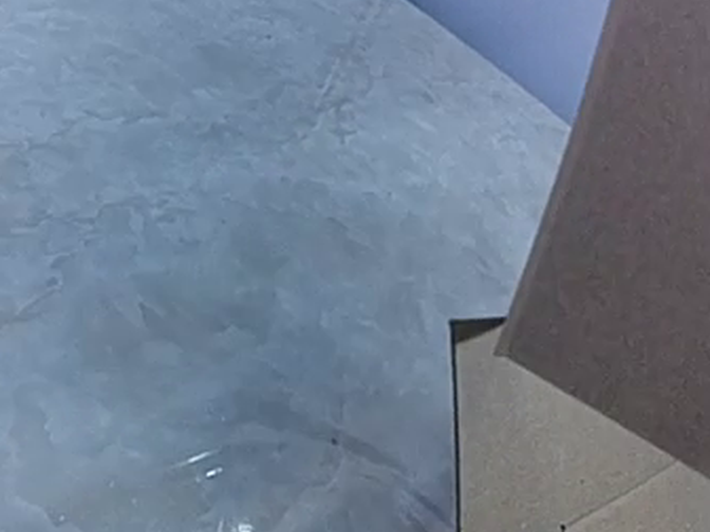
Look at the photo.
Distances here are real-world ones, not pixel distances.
Q: Say how far point (x=334, y=108) is from point (x=417, y=290). Round it.
A: 0.18 meters
Q: Estimate how far point (x=349, y=102) lies from point (x=7, y=419) in the physical scene. Round it.
A: 0.37 meters
Q: Could you work out the distance between point (x=100, y=144) and point (x=286, y=220)? Round it.
A: 0.11 meters
